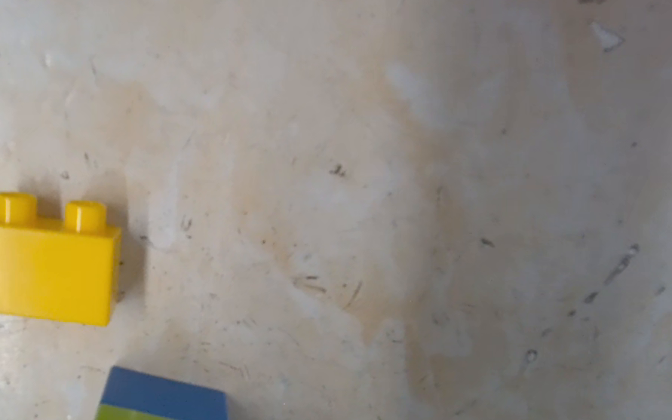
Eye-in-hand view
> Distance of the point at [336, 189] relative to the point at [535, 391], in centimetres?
7.4 cm.
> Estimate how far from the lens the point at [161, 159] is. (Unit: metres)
0.115 m.
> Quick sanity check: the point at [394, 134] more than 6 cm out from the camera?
Yep.
